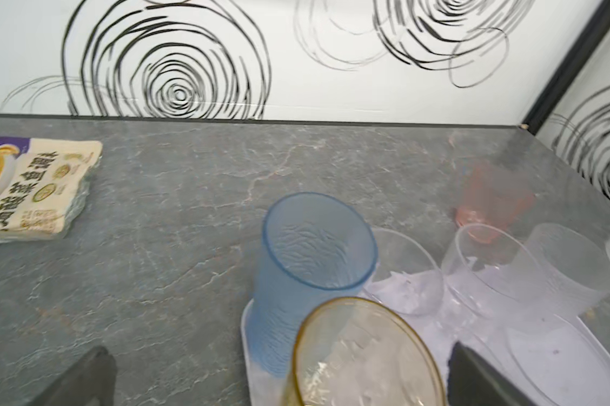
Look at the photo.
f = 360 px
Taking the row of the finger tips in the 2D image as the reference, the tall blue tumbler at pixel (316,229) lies above it.
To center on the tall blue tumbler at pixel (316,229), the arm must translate right.
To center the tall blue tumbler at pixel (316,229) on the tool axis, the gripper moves 0.027 meters to the right and 0.096 meters down.
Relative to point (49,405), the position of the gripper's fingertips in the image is higher.
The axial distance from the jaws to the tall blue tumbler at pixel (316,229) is 0.173 meters.
